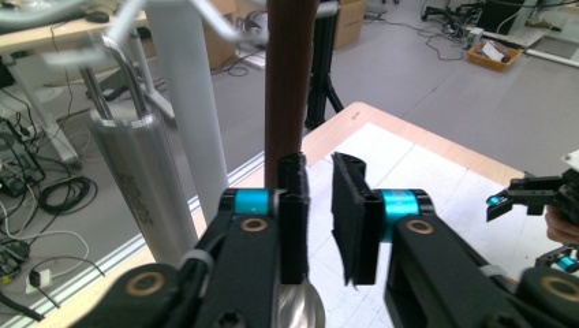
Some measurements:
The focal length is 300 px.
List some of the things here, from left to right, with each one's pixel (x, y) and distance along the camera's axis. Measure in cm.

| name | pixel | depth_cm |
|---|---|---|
| black cable | [79, 185] | 137.5 |
| cardboard box | [220, 52] | 225.8 |
| black cable | [234, 70] | 228.9 |
| cardboard box | [350, 22] | 261.7 |
| black cable | [422, 32] | 308.0 |

